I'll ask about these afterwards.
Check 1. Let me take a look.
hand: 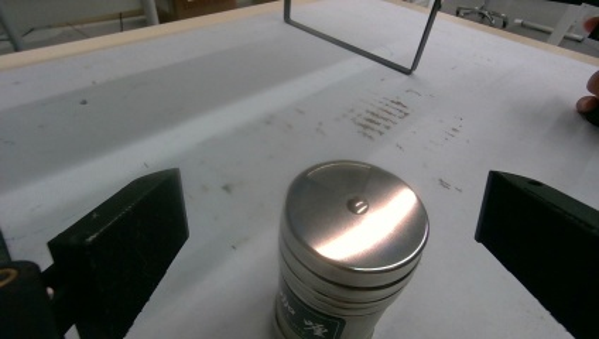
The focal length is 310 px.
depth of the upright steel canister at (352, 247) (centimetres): 7.5
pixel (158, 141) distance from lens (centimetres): 21.8
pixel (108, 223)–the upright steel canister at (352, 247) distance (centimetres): 5.4
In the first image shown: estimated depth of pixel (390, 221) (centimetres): 8.1
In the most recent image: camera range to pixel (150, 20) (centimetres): 151.2
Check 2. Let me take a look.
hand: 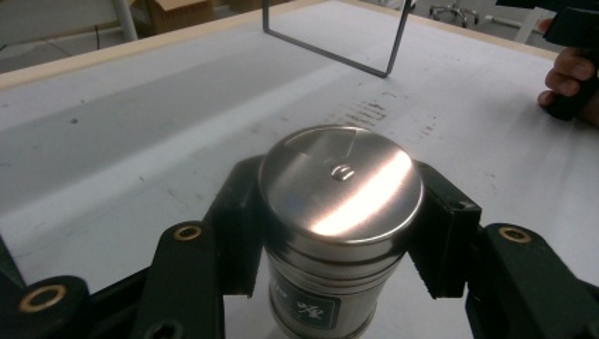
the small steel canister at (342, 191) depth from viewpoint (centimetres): 6.3
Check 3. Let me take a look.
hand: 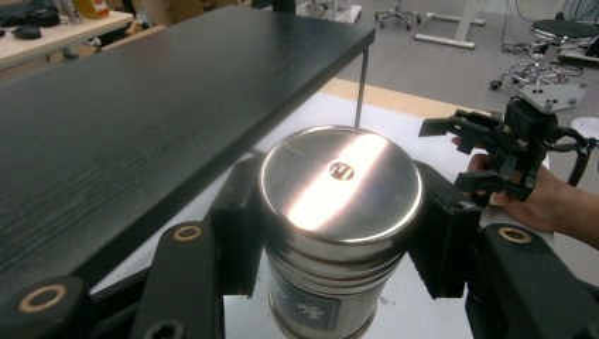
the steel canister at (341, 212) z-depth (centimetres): 6.1
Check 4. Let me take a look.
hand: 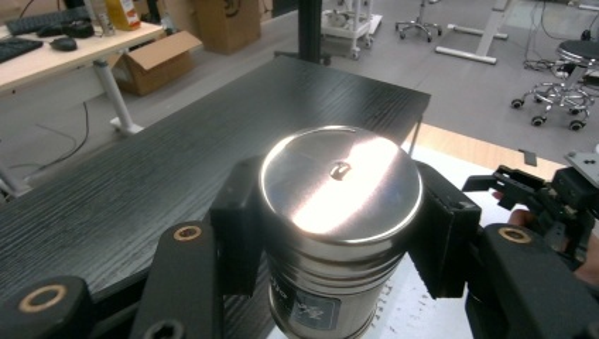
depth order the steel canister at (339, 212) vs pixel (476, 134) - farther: pixel (476, 134)
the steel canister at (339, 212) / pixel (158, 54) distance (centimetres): 229.6
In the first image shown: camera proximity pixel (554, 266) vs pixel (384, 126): pixel (554, 266)
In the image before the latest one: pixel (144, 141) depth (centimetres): 17.6
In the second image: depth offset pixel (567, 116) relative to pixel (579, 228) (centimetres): 10.2
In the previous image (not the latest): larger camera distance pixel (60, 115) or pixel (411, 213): pixel (60, 115)
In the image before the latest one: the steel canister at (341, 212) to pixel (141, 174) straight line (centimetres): 13.0
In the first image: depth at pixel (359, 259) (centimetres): 7.3
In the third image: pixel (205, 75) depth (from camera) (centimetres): 24.1
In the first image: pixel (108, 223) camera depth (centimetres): 6.1
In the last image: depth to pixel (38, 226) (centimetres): 19.2
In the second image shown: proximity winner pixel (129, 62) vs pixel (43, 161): pixel (43, 161)
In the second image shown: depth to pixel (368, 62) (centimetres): 38.1
